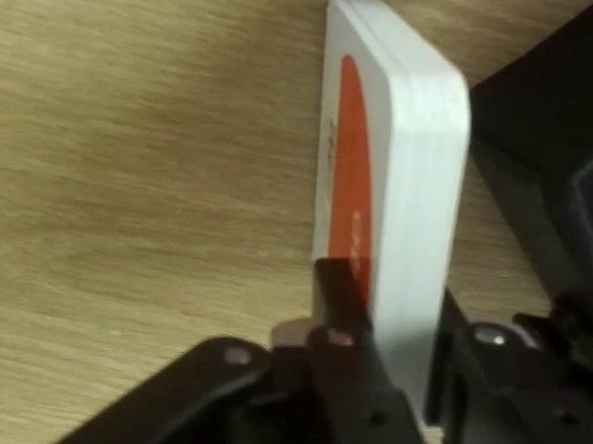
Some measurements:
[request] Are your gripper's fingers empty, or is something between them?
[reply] Something is between them
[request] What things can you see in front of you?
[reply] A white block-like stack with an orange-red oval, black gripper fingers, a black object, a wood-grain surface
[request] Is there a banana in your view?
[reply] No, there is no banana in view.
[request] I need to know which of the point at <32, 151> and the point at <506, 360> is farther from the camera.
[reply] The point at <32, 151>
